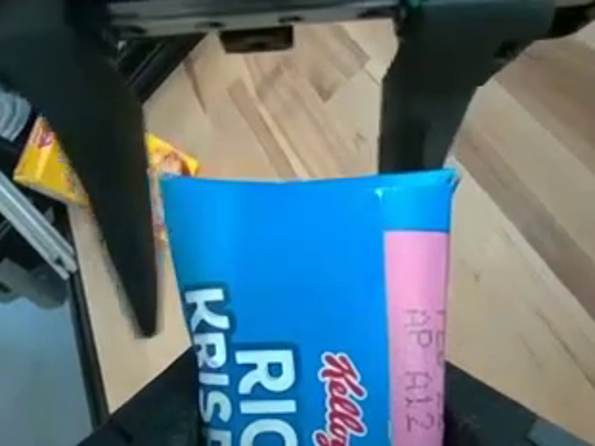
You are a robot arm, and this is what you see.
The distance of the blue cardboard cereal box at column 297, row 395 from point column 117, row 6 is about 11.6 cm.
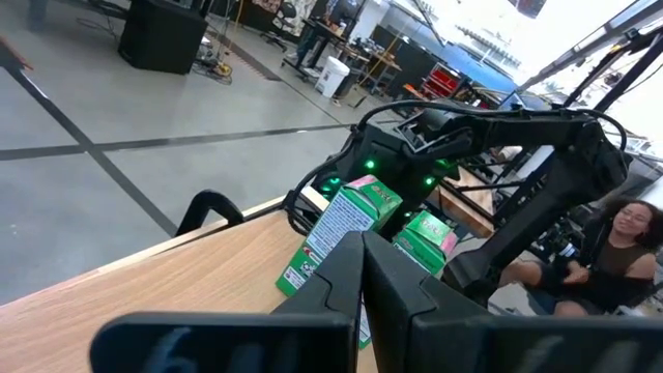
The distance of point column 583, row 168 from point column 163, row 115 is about 258.2 cm.
